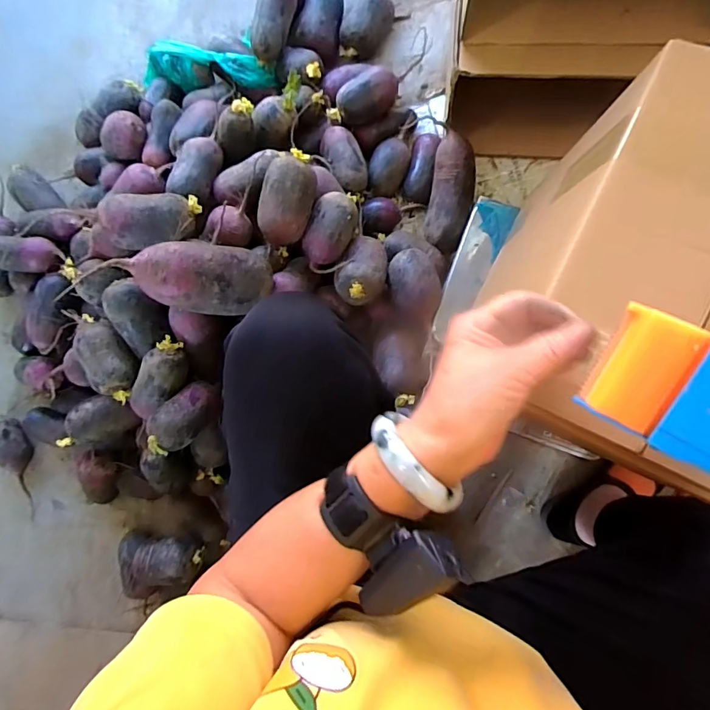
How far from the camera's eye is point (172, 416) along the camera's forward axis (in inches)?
22.05

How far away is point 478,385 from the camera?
0.837 feet

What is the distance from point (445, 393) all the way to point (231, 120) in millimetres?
553

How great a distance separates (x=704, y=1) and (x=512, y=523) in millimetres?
739

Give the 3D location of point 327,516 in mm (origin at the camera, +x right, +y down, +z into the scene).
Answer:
(-18, 104, 290)

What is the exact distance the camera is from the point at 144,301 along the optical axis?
1.873ft

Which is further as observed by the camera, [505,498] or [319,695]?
[505,498]

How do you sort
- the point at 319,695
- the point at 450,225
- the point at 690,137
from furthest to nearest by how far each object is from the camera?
the point at 450,225 → the point at 690,137 → the point at 319,695

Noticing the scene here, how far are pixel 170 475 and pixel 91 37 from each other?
80.6 cm

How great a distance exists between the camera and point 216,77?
0.791 m

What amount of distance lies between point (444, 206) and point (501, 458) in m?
0.410

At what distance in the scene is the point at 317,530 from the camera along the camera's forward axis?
11.43 inches

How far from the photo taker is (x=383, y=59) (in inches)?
30.57

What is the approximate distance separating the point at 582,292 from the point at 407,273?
313mm

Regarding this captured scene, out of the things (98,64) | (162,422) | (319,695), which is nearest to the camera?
(319,695)

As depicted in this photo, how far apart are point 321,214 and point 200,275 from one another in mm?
198

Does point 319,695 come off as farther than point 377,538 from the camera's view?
No

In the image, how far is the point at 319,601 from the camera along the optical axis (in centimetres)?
30.0

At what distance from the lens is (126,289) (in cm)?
55.6

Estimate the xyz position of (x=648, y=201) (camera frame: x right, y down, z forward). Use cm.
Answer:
(21.9, -11.4, 33.5)

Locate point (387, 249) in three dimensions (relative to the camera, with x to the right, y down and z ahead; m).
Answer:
(0.050, -0.163, 0.694)

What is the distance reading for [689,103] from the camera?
0.332m
